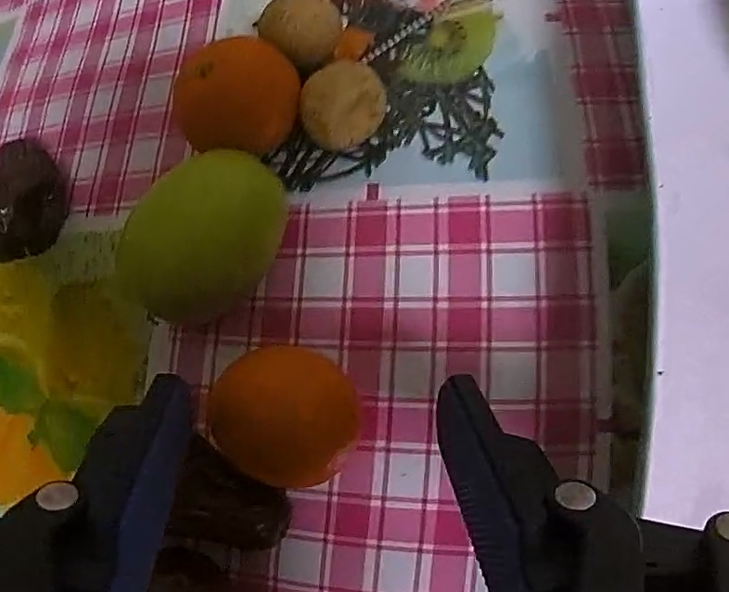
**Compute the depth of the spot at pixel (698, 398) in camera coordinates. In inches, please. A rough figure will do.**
5 inches

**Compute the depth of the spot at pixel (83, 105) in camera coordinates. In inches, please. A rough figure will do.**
8 inches

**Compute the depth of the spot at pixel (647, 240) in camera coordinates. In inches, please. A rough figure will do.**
6 inches

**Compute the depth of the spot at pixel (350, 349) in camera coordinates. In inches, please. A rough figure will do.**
6 inches

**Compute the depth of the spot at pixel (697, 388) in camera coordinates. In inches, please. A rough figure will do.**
5 inches

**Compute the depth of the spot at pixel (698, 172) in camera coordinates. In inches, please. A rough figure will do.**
5 inches

